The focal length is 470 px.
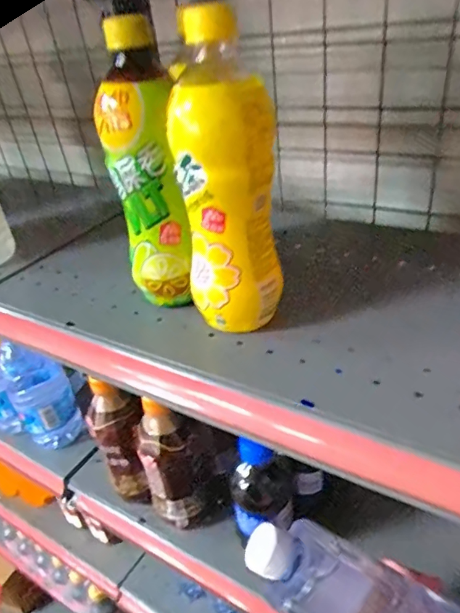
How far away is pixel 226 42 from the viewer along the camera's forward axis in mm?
273

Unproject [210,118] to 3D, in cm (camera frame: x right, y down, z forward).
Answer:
(-1.1, -10.7, 26.5)

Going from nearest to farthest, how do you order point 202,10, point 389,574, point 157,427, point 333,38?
point 202,10 → point 389,574 → point 157,427 → point 333,38

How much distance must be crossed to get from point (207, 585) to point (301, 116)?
1.720 feet

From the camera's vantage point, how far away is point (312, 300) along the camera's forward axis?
51.8 cm

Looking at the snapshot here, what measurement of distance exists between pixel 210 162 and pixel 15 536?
1.132 metres

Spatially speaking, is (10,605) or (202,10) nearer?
(202,10)

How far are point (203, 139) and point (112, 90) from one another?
0.283 ft

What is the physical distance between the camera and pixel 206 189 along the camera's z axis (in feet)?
0.939

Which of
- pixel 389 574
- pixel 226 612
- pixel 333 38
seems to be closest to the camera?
pixel 389 574

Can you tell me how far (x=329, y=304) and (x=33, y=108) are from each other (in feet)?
1.955

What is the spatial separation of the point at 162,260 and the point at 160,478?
243 millimetres

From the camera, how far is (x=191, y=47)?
10.50 inches

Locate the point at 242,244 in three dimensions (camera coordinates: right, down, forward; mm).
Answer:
(8, -41, 309)

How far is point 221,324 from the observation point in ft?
1.133

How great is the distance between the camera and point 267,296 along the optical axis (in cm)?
33.2

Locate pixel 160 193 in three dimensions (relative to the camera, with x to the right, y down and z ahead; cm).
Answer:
(-5.0, -8.1, 33.6)

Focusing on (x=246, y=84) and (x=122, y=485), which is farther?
(x=122, y=485)

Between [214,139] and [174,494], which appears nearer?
[214,139]

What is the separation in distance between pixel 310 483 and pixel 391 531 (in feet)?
0.368

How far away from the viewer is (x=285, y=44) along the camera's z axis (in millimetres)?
501

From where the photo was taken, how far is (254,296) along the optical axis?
33.3 cm

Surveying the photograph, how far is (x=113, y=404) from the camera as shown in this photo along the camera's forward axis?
482 mm
